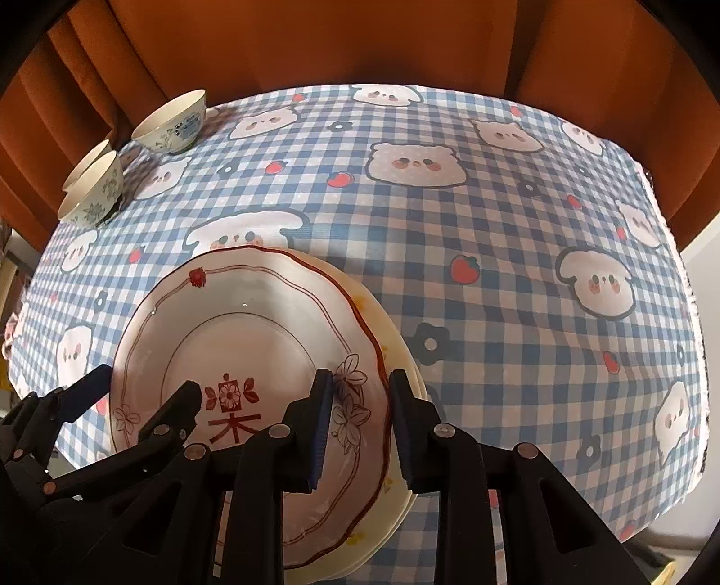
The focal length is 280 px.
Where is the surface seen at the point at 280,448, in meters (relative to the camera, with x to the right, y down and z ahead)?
(-0.021, 0.038, 0.066)

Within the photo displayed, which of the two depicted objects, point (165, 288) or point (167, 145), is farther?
point (167, 145)

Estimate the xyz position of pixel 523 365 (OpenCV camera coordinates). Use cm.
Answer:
(11.4, 3.9, 16.3)

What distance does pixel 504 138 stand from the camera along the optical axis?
0.884 feet

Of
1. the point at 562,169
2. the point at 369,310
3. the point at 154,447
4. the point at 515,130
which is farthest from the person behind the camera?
the point at 515,130

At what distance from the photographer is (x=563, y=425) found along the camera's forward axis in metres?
0.143

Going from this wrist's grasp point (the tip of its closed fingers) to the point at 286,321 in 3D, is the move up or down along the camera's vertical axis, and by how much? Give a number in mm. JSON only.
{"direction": "up", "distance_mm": 30}

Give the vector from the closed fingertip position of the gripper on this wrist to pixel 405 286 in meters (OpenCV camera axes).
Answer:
(0.032, -0.052, 0.062)

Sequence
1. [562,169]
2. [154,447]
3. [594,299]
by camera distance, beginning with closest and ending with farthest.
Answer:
[154,447], [594,299], [562,169]

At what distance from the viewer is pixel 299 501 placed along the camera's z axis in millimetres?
95

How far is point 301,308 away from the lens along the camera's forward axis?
126mm

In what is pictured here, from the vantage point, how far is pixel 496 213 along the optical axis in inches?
8.53

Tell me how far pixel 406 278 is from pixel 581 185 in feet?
0.934

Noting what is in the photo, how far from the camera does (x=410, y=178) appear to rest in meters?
0.237

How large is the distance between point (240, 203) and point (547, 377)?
0.299m

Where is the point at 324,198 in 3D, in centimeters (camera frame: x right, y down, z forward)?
(-2.9, -9.7, 23.0)

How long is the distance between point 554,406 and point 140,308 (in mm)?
278

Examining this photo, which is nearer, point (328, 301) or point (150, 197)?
point (328, 301)

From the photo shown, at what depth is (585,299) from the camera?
0.179m

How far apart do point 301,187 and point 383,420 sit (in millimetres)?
219

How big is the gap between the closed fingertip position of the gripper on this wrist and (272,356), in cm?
4.6

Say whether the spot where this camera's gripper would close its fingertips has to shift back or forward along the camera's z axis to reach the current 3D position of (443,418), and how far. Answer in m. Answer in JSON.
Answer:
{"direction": "forward", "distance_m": 0.026}

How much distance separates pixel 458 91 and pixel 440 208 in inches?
10.41

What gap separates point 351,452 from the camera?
0.098 metres

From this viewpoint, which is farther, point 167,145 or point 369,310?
point 167,145

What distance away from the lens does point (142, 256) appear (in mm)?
222

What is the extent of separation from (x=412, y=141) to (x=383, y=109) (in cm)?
9.1
